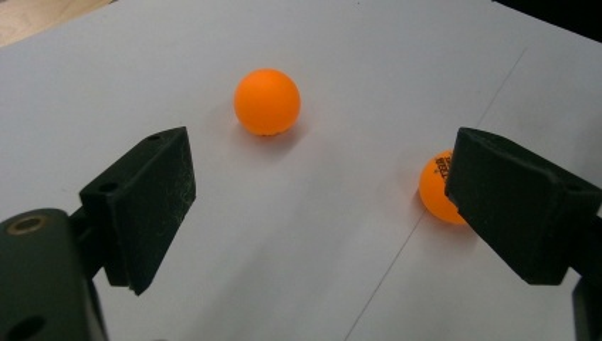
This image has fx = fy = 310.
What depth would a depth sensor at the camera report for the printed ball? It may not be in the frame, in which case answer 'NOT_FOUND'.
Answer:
15.7 cm.
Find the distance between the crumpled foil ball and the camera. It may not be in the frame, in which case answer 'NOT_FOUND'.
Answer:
NOT_FOUND
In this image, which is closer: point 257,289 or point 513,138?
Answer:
Point 257,289.
